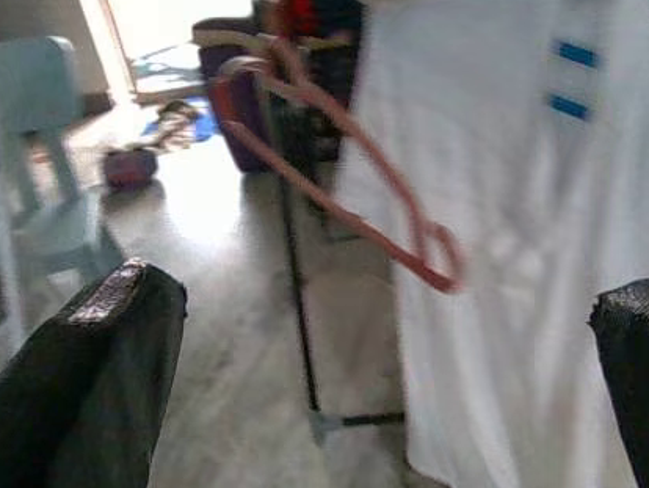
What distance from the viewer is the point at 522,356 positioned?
60.6 cm

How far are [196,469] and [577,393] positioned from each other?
740mm

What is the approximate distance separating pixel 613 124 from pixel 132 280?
434 mm

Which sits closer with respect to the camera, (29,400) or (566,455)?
(29,400)

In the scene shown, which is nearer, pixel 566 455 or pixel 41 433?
pixel 41 433

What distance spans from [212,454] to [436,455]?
17.54 inches

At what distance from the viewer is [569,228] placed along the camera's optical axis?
0.51 m

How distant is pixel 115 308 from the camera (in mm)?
80

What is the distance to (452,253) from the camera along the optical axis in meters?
0.62

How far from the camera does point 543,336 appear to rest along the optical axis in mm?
569

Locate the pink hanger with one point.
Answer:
[356,178]

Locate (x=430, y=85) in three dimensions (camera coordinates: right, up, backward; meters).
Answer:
(0.094, 0.140, -0.570)

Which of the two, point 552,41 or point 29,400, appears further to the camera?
point 552,41

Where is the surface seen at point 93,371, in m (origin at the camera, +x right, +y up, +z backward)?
(-0.025, -0.014, -0.068)

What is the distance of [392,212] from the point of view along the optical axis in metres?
0.68

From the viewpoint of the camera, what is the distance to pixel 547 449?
62.6 centimetres

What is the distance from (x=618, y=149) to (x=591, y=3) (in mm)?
100

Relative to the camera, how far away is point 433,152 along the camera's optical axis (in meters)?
0.60
